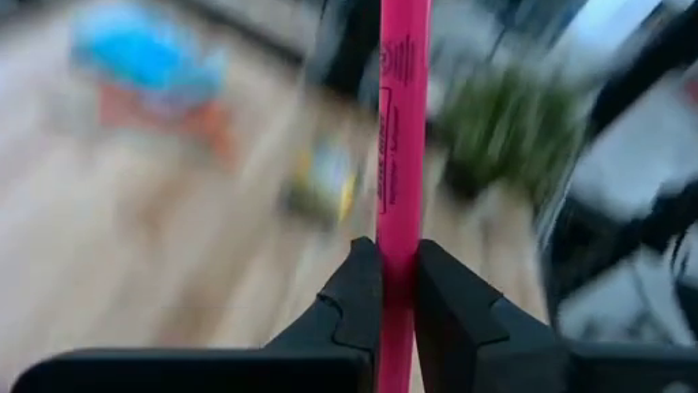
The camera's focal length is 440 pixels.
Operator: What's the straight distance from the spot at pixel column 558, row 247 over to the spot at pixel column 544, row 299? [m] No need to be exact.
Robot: approx. 0.25 metres
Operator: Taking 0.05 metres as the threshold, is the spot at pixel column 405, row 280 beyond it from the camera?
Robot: yes
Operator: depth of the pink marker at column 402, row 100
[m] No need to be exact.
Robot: approx. 0.09 metres
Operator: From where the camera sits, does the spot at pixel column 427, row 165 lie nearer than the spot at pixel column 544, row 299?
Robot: no
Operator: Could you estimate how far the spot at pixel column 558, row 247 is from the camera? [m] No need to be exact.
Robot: approx. 0.78 metres
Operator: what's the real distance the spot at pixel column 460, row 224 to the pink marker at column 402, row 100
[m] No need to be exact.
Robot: approx. 0.53 metres
